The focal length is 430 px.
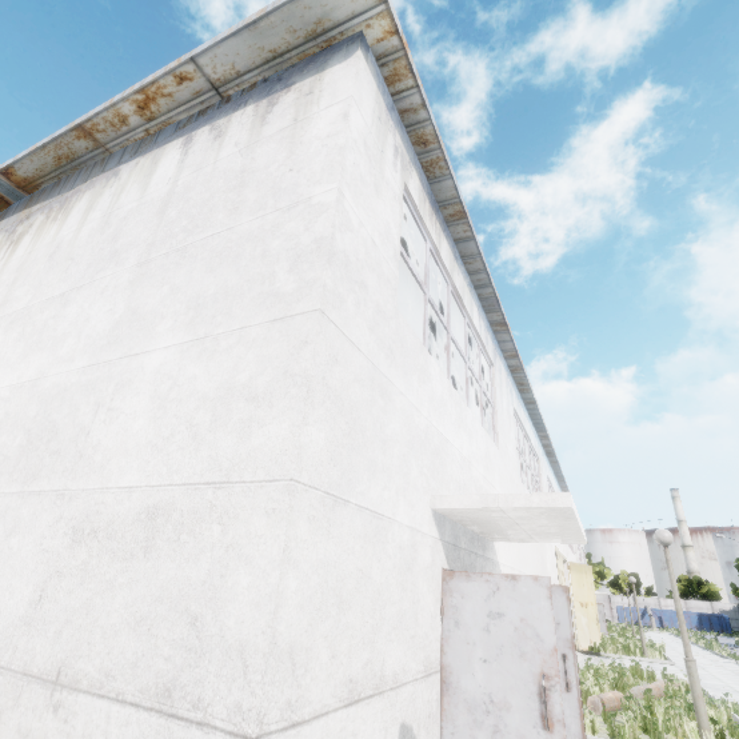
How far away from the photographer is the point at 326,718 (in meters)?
2.66

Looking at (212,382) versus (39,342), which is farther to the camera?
(39,342)

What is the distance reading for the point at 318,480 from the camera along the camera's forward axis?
117 inches

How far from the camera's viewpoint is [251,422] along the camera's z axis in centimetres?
314

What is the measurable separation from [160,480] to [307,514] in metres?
1.31

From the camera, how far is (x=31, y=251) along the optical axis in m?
7.25

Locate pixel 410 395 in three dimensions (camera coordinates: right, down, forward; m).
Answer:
(0.47, 0.30, 4.84)

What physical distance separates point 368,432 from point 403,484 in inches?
34.3

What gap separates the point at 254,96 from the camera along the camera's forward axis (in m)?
5.81

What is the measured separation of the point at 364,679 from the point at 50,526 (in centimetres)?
295

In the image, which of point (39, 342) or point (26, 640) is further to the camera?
point (39, 342)

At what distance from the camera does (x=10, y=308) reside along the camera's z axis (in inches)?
256

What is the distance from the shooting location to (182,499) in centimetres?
311

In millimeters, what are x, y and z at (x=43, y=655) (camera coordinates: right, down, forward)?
(-2358, 2074, 3043)

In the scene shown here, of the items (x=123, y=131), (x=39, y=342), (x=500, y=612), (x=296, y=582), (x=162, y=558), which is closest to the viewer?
(x=296, y=582)

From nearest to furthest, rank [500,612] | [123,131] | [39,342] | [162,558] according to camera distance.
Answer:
[162,558] → [500,612] → [39,342] → [123,131]

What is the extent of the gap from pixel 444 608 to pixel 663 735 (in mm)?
5722

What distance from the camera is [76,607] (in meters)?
3.11

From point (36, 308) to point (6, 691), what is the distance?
480 cm

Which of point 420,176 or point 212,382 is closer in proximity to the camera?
point 212,382

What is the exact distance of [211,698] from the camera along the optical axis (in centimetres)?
233

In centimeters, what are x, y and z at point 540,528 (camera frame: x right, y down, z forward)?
(231, 215, 567)

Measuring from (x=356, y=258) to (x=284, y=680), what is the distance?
10.9ft
